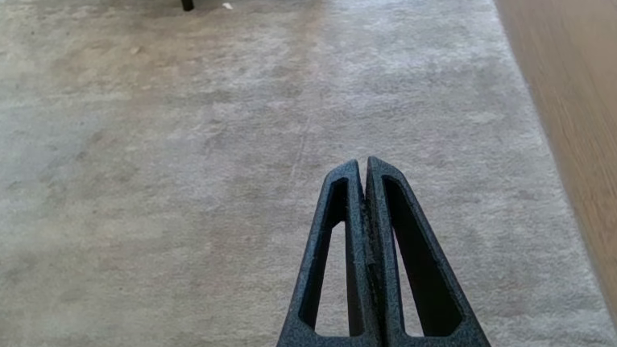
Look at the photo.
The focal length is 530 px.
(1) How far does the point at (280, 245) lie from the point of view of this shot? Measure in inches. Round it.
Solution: Around 34 inches
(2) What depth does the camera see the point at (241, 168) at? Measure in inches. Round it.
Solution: Around 38 inches
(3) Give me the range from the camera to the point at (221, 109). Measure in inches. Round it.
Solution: Around 42 inches
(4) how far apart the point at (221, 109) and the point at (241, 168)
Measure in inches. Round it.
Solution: Around 7 inches
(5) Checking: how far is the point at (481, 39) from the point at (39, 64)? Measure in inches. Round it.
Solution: Around 40 inches
